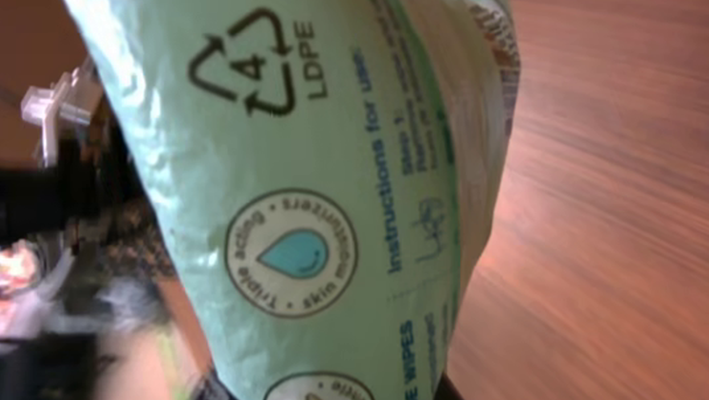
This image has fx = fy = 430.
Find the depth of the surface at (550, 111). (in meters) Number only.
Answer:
0.433
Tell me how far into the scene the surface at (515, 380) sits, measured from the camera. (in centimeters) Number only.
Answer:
39.6
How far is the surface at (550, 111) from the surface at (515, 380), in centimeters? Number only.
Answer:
26.2
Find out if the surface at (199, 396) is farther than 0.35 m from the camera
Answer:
Yes.
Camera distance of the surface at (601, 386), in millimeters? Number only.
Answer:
354
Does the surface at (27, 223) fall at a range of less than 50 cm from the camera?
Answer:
Yes.
